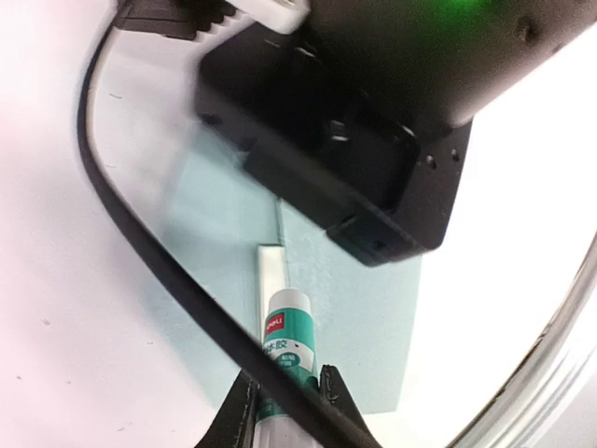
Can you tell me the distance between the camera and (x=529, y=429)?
0.210 m

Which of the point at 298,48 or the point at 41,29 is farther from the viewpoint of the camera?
the point at 41,29

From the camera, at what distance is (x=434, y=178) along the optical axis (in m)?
0.074

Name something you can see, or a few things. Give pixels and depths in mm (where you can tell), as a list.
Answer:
- black cable (159, 261)
- pale strip (270, 271): 182 mm
- green-and-white glue stick (287, 326): 106 mm
- envelope (364, 299): 187 mm

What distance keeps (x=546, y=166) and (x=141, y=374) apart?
1.086ft

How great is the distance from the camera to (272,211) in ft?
0.578

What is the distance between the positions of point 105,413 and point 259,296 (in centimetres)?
18.6

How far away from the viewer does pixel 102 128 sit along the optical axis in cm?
16.6

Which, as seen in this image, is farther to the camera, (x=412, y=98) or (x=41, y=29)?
(x=41, y=29)

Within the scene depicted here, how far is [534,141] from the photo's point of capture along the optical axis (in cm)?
17.2

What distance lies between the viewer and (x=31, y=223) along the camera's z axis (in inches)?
6.90

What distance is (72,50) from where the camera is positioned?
155mm

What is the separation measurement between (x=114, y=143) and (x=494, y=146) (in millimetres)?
238

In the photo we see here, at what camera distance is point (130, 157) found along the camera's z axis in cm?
17.0

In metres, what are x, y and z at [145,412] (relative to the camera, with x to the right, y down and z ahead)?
(-0.116, 0.155, 0.204)

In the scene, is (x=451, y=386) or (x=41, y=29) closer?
(x=41, y=29)

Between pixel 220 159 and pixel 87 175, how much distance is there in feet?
0.293

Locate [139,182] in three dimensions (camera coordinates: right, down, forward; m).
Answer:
(-0.089, -0.021, 0.173)
